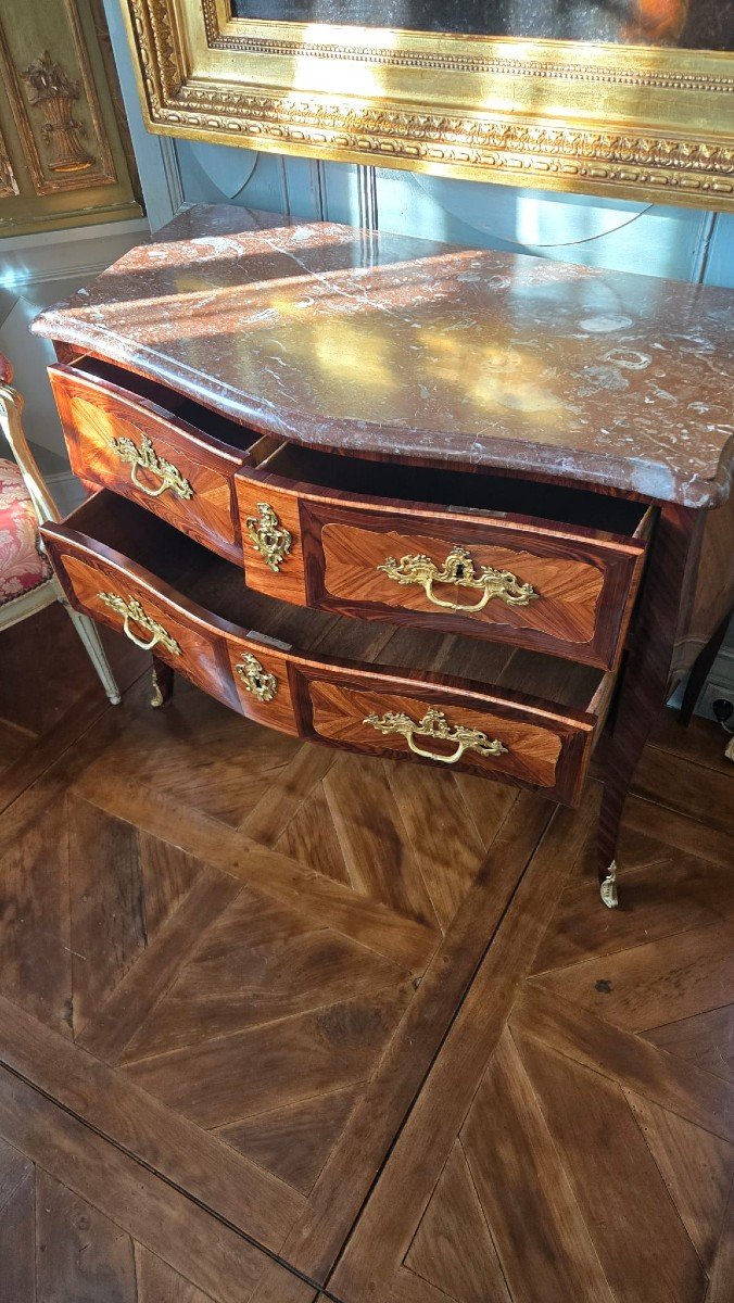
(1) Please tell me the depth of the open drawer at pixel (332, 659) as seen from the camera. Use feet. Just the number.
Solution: 6.5
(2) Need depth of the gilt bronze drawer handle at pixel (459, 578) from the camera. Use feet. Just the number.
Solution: 5.9
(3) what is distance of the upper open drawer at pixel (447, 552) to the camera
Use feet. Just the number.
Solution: 5.8
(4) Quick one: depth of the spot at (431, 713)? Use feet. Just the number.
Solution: 6.4
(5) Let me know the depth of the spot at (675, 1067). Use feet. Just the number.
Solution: 6.7
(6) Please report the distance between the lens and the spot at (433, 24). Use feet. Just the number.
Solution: 6.6
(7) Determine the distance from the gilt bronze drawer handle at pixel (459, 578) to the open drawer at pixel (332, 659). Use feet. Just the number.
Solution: 1.0
